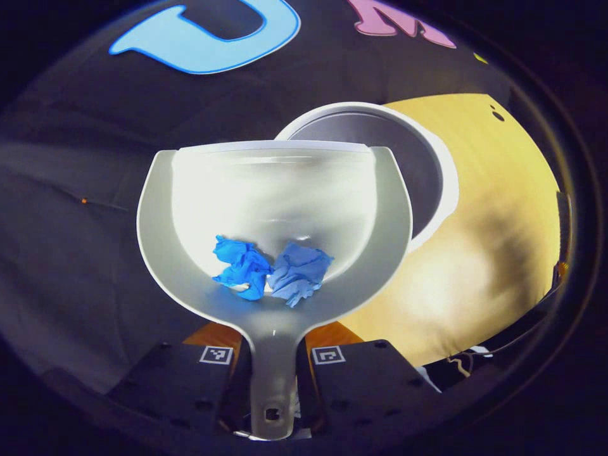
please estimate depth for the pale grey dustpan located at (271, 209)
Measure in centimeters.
13.8
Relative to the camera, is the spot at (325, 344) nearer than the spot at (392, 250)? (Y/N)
Y
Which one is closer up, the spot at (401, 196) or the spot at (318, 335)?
spot at (318, 335)
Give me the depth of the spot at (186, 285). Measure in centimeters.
10.6
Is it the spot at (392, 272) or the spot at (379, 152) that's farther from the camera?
spot at (379, 152)
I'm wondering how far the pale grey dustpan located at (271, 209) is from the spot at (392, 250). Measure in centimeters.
8.8
